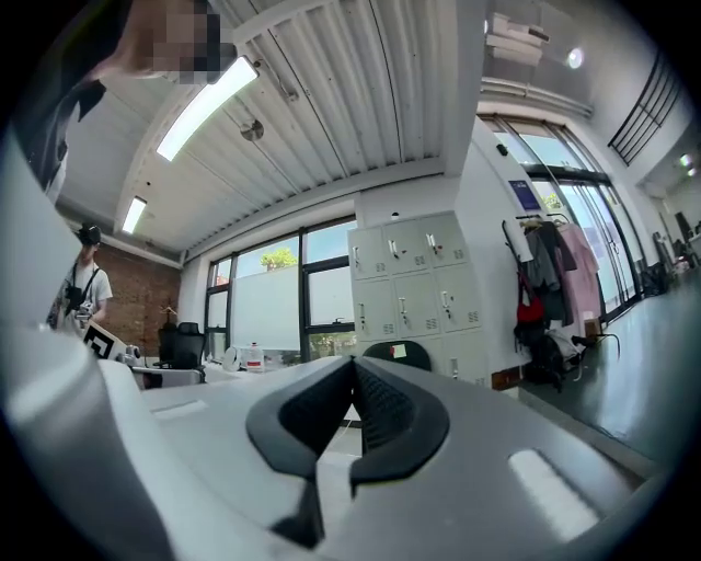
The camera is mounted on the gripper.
Prompt: Distance from camera: which is greater, the surface at column 443, row 287 or the surface at column 336, row 125?
Response: The surface at column 336, row 125.

Prompt: What depth would a depth sensor at the camera report for the surface at column 486, row 151, in feet?
Response: 5 feet.

Prompt: What's the camera's distance to the surface at column 241, row 364, in feet?
Response: 7 feet.

Prompt: Identify the one closer to the camera: the surface at column 209, row 242 or the surface at column 355, row 202.
Response: The surface at column 355, row 202.

Prompt: What distance separates the surface at column 322, row 202 from the camera, in feet?
Response: 7 feet.

Prompt: Estimate how far the surface at column 241, row 364 lies from the surface at column 486, row 151 in the physical scene. [feet]
Response: 16 feet.

